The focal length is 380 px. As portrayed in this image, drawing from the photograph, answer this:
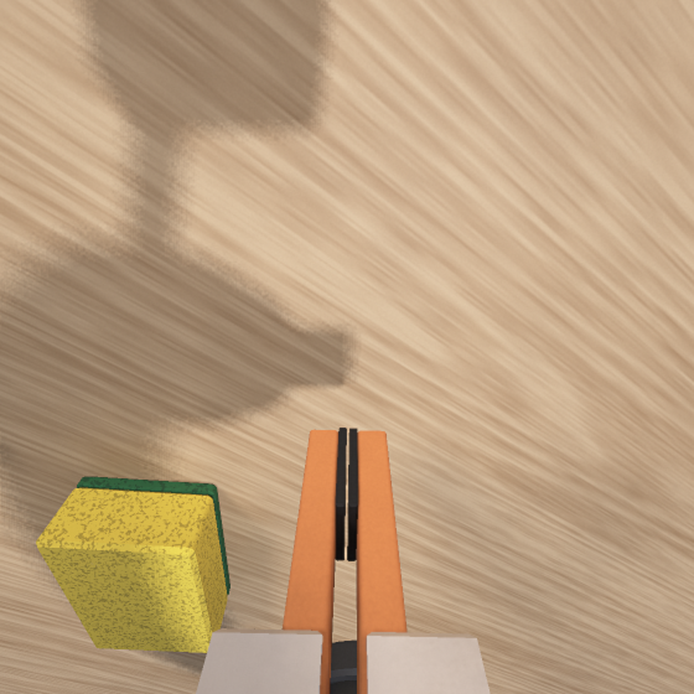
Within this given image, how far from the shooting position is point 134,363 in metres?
0.155

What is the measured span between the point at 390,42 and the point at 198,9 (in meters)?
0.050

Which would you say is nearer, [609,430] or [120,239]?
[120,239]

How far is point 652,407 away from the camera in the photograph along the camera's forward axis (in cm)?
16.7

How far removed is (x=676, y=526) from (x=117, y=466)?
30.0 cm

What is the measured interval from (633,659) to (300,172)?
0.433m

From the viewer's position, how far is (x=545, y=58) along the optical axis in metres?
0.103

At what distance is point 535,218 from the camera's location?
125 mm

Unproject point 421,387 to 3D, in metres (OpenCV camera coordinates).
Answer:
(0.032, 0.017, 0.161)

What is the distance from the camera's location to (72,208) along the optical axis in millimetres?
123

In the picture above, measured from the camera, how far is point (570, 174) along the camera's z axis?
117mm

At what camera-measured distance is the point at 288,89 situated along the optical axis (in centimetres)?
10.6

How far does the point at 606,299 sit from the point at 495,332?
0.040m

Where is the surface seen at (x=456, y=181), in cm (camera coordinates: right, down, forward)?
(3.4, -5.1, 11.9)

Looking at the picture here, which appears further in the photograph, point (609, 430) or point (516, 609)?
point (516, 609)

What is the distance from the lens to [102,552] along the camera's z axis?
0.163m

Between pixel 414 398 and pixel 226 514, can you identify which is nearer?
pixel 414 398

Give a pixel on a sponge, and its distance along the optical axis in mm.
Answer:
[141, 562], 167 mm
